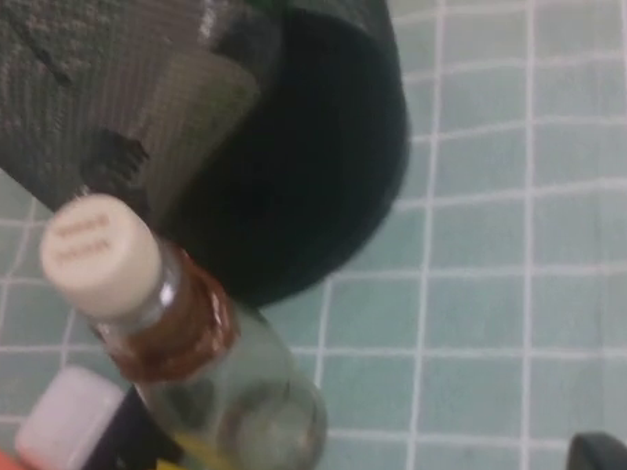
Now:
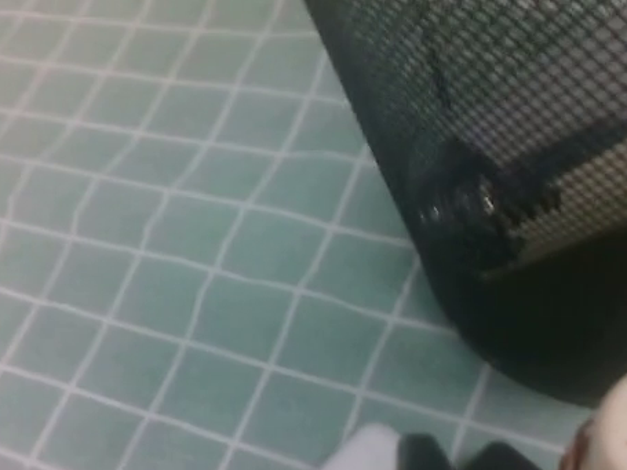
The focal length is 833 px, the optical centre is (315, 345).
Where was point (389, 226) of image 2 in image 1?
hidden
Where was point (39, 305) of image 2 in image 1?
out of view
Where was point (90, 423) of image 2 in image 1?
out of view
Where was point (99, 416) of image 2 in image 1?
out of view
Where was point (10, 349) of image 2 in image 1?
out of view
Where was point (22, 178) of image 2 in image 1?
out of view
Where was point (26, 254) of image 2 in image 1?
out of view
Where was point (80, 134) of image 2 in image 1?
out of view
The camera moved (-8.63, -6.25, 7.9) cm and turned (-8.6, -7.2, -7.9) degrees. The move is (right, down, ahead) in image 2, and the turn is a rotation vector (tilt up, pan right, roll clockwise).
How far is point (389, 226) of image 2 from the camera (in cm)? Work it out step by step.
Match in image 1: hidden, so can't triangulate
Depth by eye ≈ 46.8 cm
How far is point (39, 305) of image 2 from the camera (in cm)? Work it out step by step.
Match in image 1: out of view, so can't triangulate
Depth by eye ≈ 51.5 cm
